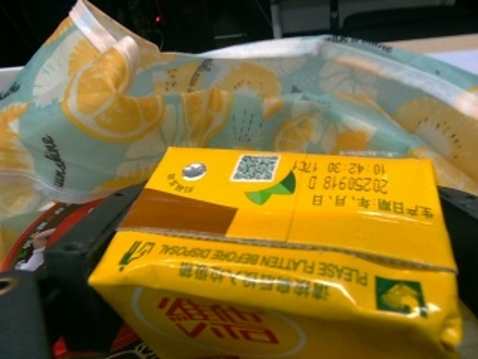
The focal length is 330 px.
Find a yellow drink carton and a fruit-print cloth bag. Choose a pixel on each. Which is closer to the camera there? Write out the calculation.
Yellow drink carton: at (283, 247), depth ≈ 5.0 cm
Fruit-print cloth bag: at (257, 96), depth ≈ 15.4 cm
Comparison: 5.0 < 15.4
Closer: yellow drink carton
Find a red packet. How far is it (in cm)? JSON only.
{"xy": [36, 243], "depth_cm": 10.8}
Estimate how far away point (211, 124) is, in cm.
14.5
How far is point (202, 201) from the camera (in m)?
0.06
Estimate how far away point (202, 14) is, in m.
1.45
